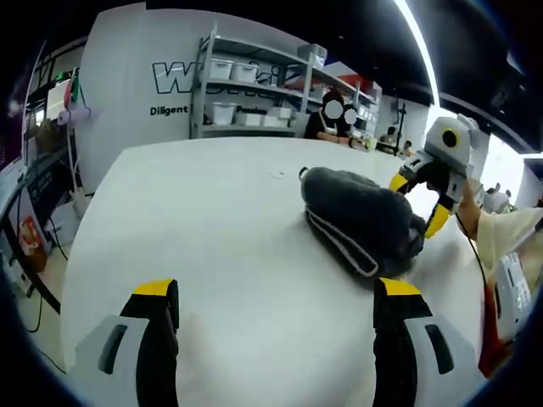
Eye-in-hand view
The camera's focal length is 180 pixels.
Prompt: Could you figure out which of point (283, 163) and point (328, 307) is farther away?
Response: Looks like point (283, 163).

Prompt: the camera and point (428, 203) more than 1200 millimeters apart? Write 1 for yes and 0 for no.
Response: 0

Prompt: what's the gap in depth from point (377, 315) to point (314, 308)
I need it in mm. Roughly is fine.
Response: By about 78 millimeters.

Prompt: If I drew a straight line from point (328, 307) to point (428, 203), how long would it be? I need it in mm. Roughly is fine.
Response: Roughly 633 millimeters in a straight line.

